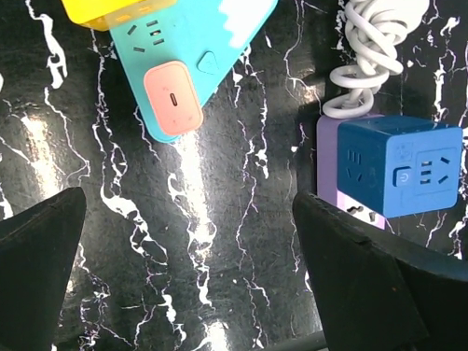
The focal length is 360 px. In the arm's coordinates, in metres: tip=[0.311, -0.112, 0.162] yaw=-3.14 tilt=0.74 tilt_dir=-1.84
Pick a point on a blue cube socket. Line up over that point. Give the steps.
Blue cube socket: at (399, 161)
Where the gripper would land: (146, 148)
Offset right in the picture ~ 0.156 m
Offset up in the picture ~ 0.002 m
Picture right, in the arm's axes = (cos(yaw), sin(yaw)) = (cos(-3.14), sin(-3.14)) = (-1.000, -0.002)
Picture up, in the arm's axes = (-sin(yaw), cos(yaw)) = (0.002, -1.000)
Move = offset right * picture right + offset up * picture up = 0.156 * (-1.000, -0.002) + 0.002 * (0.002, -1.000) = (-0.156, -0.002) m
Target = tip + move = (0.311, -0.112) + (-0.156, -0.002) = (0.155, -0.114) m
Distance to move = sqrt((-0.156)**2 + (-0.002)**2) = 0.156 m
Lined up before the move (within 0.02 m)? 0.156 >= 0.02, so no
